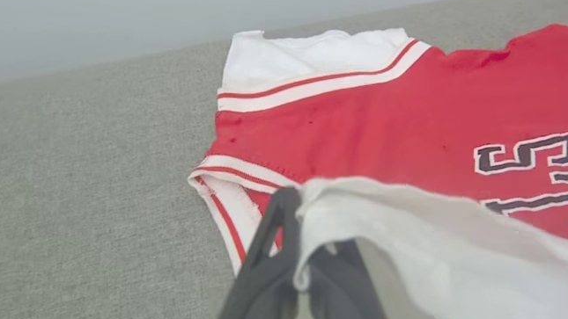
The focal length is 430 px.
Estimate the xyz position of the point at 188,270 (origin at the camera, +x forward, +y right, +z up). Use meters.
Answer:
(0.223, -0.048, -0.057)

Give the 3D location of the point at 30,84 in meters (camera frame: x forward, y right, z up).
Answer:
(0.389, -0.220, 0.065)

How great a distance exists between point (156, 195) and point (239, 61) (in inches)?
4.51

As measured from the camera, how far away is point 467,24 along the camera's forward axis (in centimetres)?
37.5

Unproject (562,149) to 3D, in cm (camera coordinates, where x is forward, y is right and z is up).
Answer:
(25.1, 17.2, 0.6)

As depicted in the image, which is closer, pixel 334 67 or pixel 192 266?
pixel 192 266

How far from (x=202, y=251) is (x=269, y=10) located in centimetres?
39.9

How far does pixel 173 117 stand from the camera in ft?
1.037

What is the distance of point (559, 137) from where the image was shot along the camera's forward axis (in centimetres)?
25.8

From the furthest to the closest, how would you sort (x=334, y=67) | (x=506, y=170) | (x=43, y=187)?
(x=334, y=67) > (x=43, y=187) > (x=506, y=170)

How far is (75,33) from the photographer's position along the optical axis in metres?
0.522

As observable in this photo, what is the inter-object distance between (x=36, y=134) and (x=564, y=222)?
34.6cm

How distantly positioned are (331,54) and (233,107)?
9.1 centimetres

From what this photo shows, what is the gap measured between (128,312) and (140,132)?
5.32 inches

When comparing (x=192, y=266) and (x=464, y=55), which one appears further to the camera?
(x=464, y=55)

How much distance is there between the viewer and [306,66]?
312 millimetres

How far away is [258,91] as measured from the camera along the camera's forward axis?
0.976 feet

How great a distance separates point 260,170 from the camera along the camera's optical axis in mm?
253

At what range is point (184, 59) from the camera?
39.0 centimetres

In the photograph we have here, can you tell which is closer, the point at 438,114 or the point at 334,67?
the point at 438,114

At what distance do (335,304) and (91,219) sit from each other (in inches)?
8.56

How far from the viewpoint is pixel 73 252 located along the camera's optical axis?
0.239 m

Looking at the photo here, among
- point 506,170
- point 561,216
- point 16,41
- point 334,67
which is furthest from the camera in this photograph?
point 16,41
